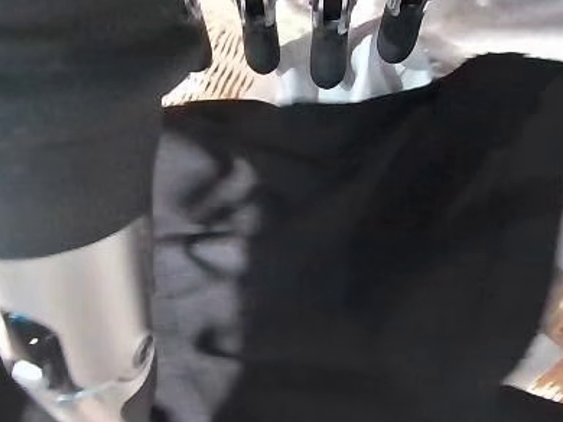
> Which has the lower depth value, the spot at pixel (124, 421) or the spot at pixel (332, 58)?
spot at pixel (124, 421)
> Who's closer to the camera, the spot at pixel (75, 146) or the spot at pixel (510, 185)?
spot at pixel (75, 146)
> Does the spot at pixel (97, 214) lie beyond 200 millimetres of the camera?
No
